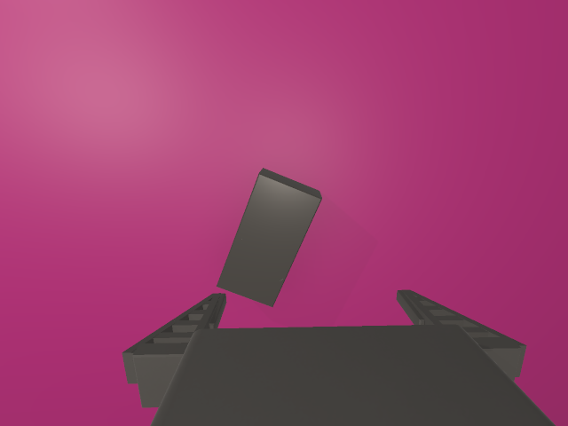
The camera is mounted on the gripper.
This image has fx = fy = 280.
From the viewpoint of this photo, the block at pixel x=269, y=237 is 21.6 cm away.
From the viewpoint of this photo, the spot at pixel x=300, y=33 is 20.1 cm away.
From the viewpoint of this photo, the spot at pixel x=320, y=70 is 20.7 cm away.
